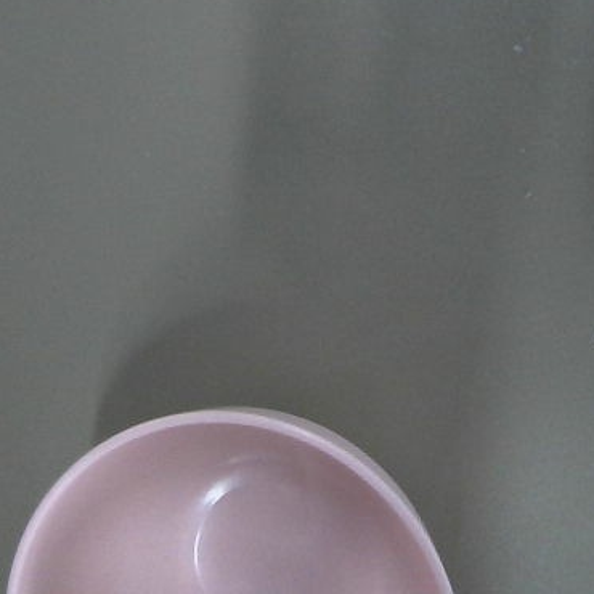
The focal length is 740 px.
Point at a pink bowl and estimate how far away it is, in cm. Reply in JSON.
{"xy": [209, 501], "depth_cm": 26.2}
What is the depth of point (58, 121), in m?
0.273
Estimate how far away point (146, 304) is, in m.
0.271
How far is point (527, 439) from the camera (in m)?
0.255
